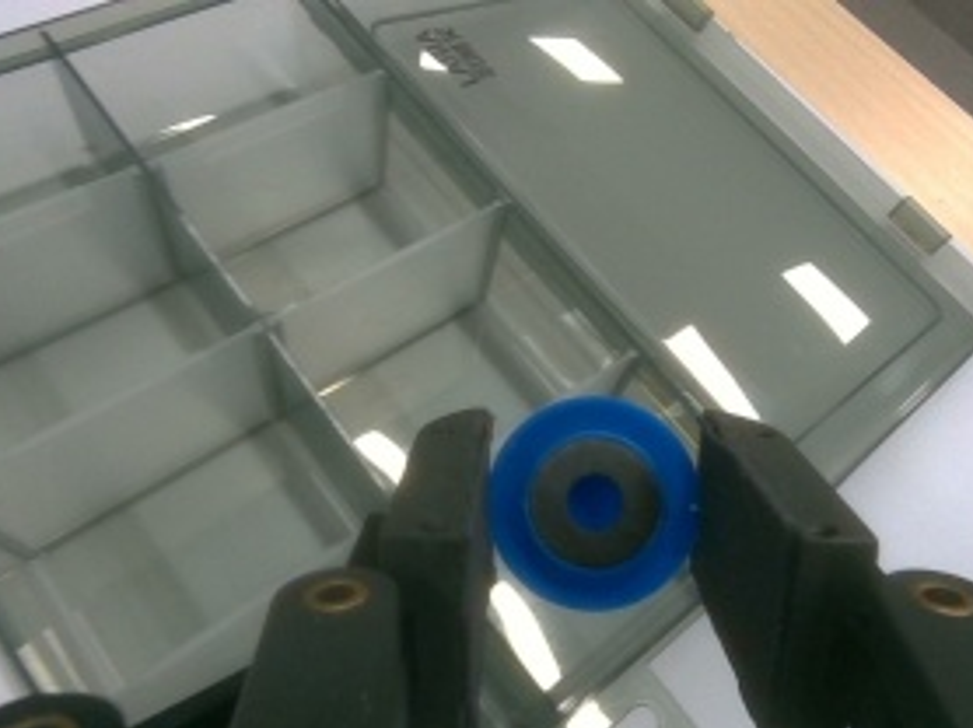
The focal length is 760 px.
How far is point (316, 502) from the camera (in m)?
0.179
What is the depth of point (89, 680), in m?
0.156
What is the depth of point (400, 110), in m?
0.193
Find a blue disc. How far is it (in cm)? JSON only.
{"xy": [572, 421], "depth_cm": 8.9}
